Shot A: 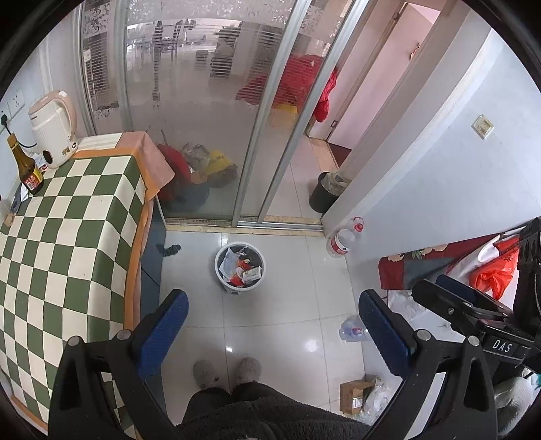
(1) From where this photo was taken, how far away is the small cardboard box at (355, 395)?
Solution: Around 83.5 cm.
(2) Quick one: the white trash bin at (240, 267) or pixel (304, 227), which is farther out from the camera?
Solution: Pixel (304, 227).
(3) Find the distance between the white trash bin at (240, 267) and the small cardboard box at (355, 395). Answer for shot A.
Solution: Around 101.0 cm.
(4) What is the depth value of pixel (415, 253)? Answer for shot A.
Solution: Around 80.8 cm.
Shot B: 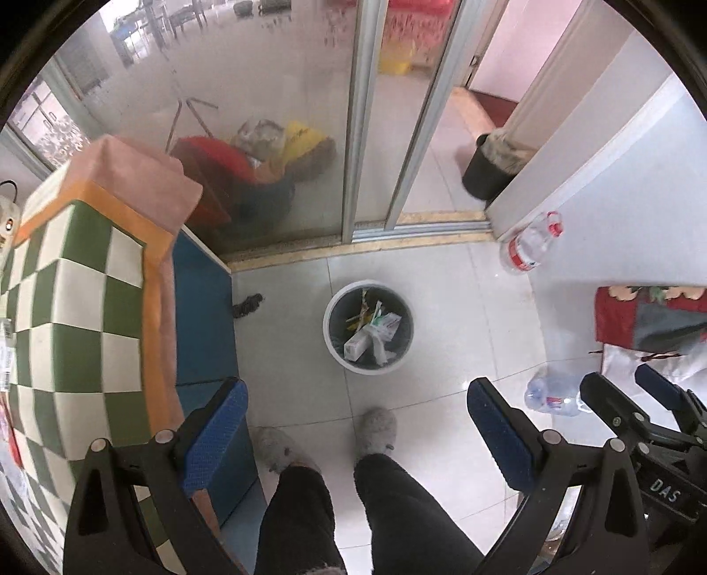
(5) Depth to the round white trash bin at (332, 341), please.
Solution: Around 70.0 cm.
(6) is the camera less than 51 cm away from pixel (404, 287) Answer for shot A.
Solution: No.
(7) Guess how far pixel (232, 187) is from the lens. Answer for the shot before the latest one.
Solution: Around 103.9 cm.
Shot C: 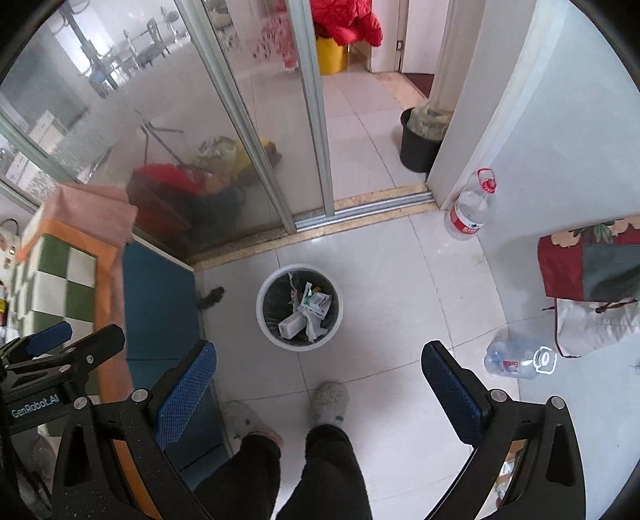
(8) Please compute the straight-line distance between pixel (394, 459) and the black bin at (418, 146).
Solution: Around 129.3 cm.
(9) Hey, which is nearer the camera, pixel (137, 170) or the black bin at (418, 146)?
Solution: Pixel (137, 170).
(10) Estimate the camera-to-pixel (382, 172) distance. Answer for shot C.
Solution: Around 108.9 cm.
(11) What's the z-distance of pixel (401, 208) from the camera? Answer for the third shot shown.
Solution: Around 102.6 cm.
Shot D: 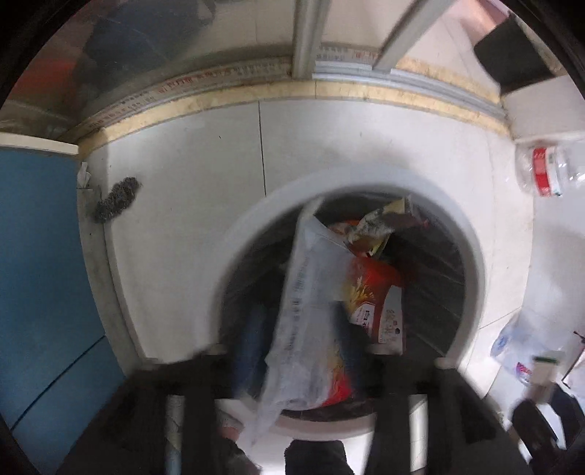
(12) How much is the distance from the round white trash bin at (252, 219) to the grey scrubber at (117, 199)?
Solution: Around 44.0 cm.
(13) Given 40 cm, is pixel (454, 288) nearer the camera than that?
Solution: Yes.
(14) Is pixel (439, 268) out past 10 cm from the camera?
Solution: Yes.
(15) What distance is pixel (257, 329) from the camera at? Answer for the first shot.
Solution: Around 107.2 cm.
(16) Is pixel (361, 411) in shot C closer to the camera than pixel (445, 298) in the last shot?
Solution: No.
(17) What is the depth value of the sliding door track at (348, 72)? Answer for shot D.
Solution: Around 35.7 cm.
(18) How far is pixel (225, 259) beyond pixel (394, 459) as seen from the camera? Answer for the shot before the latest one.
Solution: Around 30.5 cm.
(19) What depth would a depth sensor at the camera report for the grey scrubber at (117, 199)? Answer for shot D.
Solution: Around 38.3 cm.
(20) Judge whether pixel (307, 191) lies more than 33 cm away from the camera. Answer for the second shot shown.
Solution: Yes.
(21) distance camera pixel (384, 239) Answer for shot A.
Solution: Around 108.8 cm.
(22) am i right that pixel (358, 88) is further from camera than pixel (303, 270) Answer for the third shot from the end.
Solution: No.
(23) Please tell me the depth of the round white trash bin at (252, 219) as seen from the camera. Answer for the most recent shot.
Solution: Around 16.2 cm.
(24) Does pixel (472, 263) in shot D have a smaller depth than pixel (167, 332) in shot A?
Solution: No.
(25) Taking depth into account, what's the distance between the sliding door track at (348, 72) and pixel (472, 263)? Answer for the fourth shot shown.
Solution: Around 43.9 cm.
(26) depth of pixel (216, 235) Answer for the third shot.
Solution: Around 93.5 cm.
